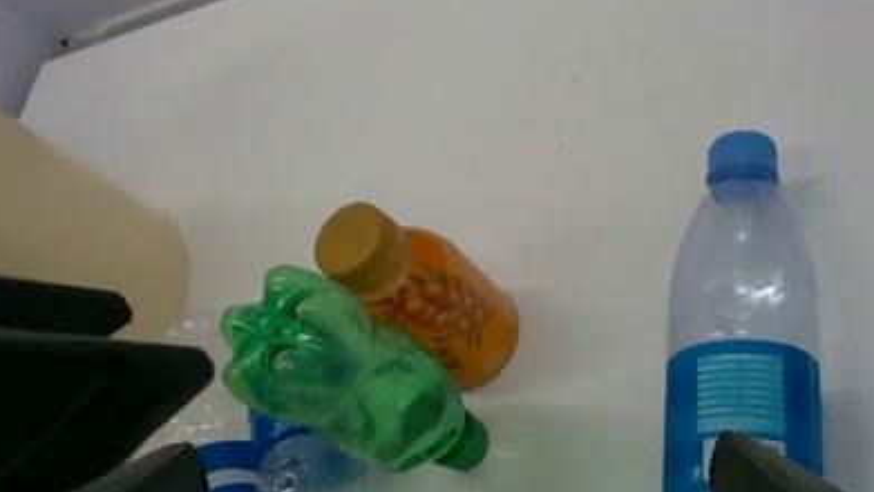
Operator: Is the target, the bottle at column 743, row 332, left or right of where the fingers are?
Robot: That's right.
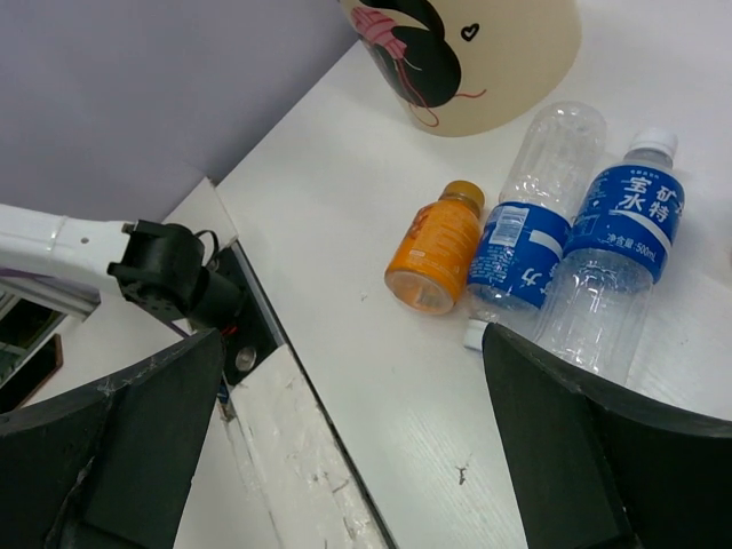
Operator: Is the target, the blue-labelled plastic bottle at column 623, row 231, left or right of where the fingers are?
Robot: That's right.
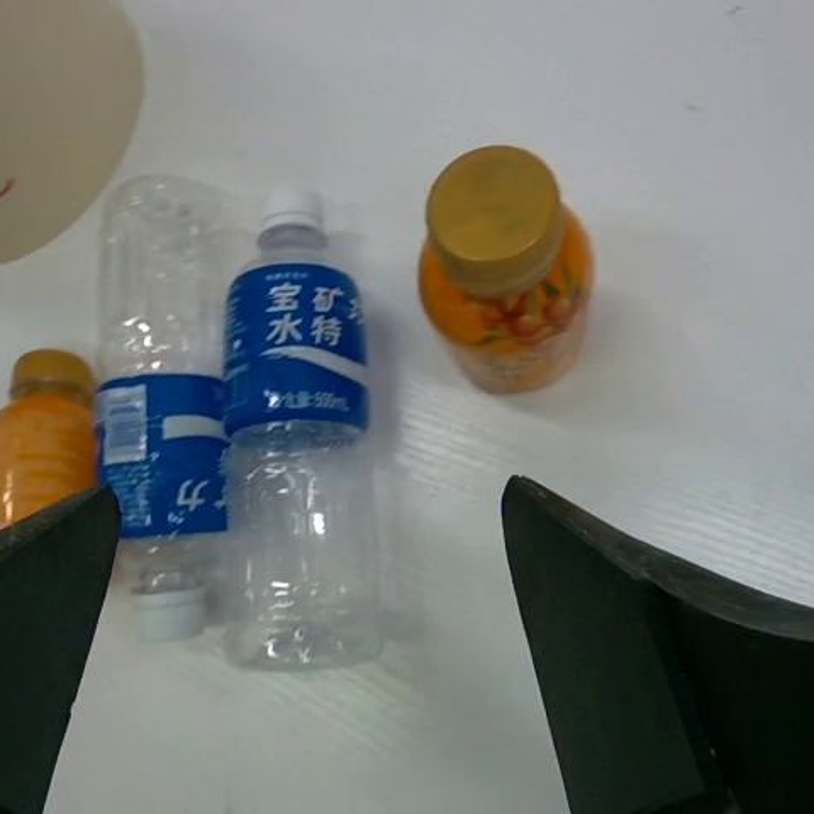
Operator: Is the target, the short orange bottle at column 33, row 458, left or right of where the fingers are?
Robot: That's left.
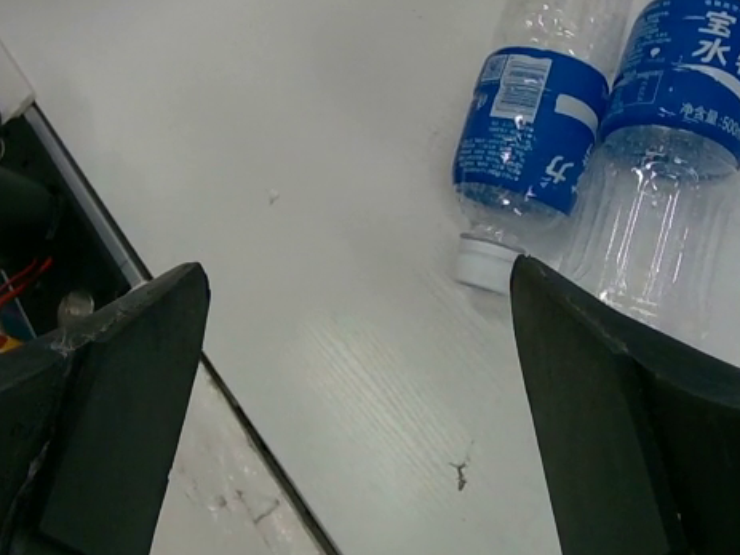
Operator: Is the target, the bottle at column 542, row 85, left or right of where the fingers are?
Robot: That's right.
